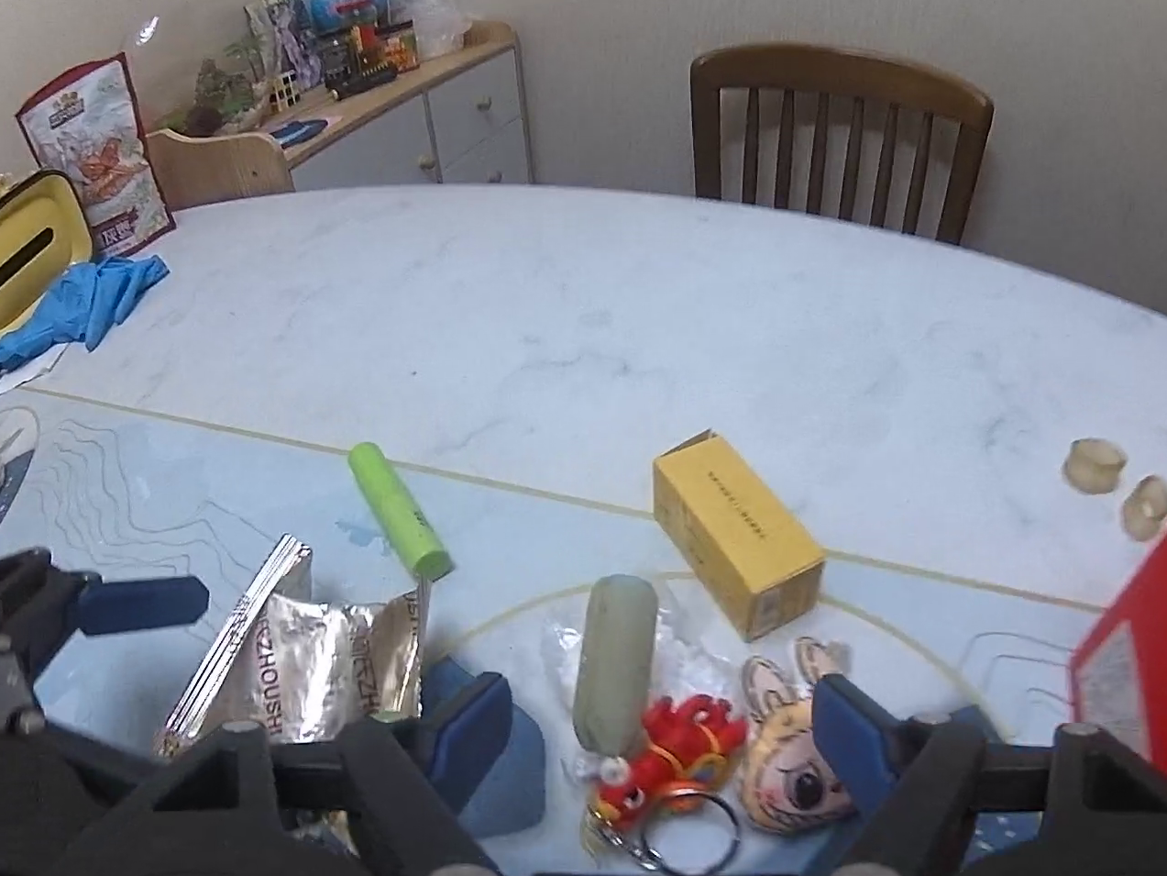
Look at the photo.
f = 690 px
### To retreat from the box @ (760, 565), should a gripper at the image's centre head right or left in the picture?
Left.

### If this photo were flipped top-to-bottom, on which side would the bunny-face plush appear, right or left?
Right.

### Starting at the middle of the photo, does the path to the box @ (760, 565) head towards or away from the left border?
Away from.

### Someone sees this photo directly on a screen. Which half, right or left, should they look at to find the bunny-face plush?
Right.

